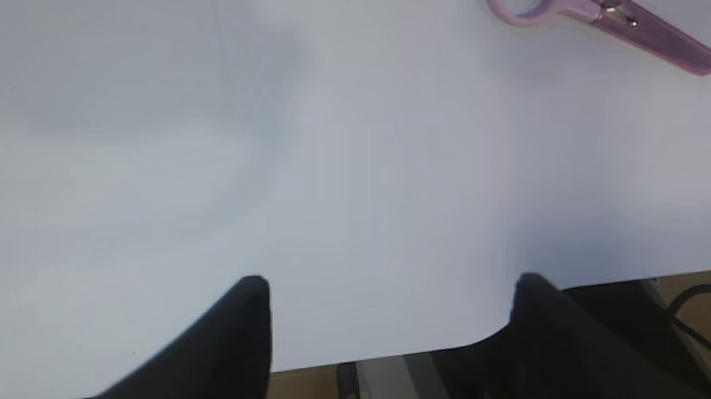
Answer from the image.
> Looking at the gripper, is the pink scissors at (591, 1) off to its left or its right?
Right
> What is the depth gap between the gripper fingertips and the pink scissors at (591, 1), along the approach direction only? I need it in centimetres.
19.3 centimeters
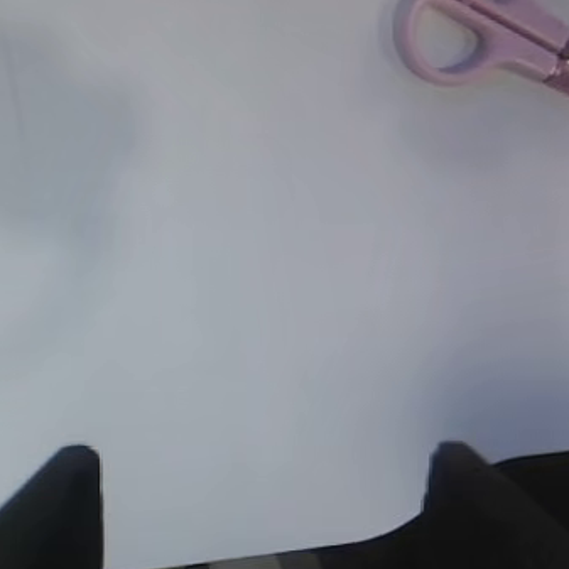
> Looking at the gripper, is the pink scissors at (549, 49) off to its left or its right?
Right
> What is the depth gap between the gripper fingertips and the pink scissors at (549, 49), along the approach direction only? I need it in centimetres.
19.4 centimeters
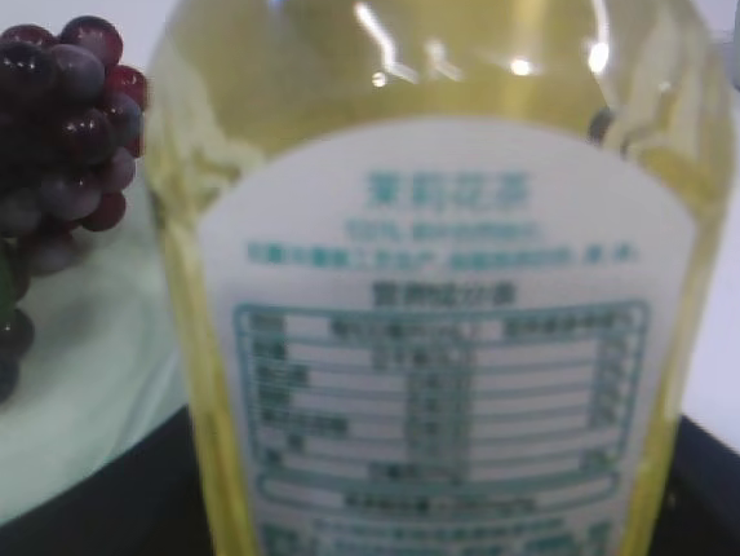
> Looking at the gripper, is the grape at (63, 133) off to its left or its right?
Left
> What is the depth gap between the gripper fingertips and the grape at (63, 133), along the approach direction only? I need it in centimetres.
9.6 centimeters
